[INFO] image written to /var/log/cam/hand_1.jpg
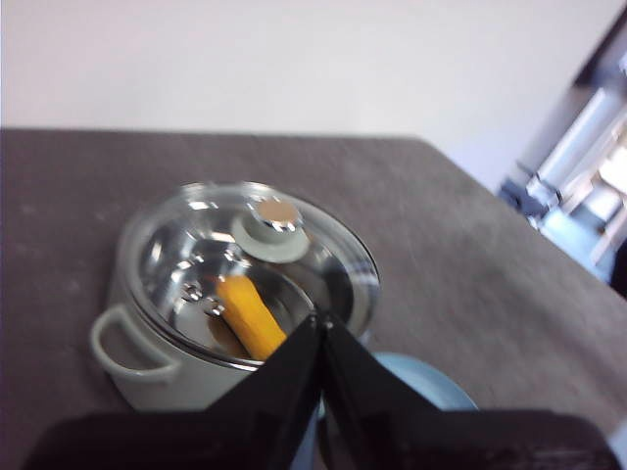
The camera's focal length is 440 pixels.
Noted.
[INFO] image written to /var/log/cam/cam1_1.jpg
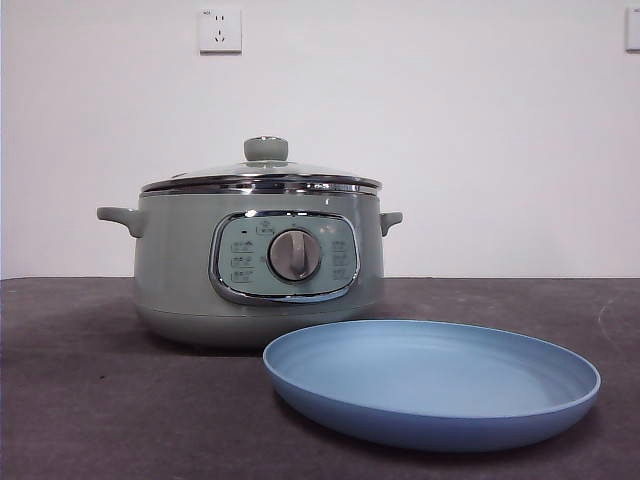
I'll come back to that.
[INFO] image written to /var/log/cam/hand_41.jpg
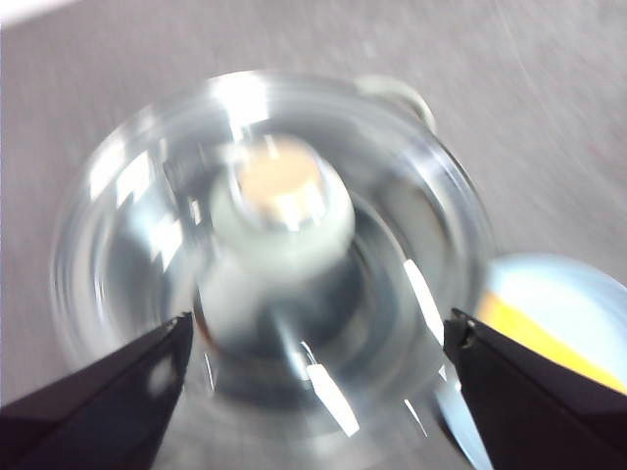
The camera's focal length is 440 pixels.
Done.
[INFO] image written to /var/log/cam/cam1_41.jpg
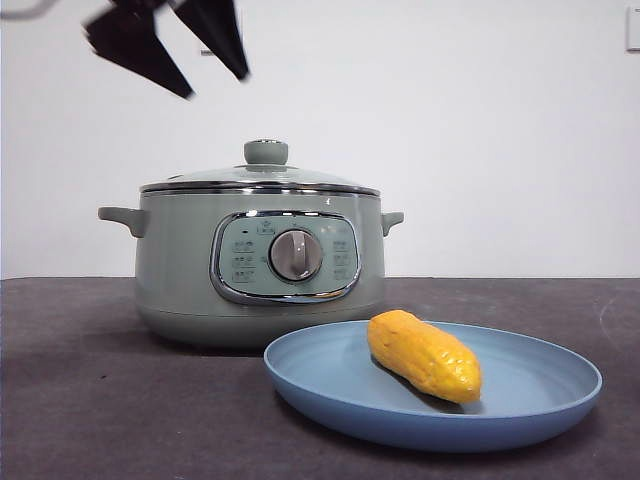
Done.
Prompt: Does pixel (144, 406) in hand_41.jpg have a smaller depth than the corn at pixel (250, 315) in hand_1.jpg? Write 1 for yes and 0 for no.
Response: 1

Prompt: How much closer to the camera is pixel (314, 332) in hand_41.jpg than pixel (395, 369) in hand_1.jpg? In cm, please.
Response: 20.5 cm

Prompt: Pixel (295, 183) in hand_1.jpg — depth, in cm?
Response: 81.5 cm

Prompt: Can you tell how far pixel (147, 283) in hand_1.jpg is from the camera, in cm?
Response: 39.7 cm

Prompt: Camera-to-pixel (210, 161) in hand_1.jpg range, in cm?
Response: 78.3 cm

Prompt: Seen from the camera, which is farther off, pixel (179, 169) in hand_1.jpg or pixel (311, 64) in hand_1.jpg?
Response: pixel (311, 64) in hand_1.jpg

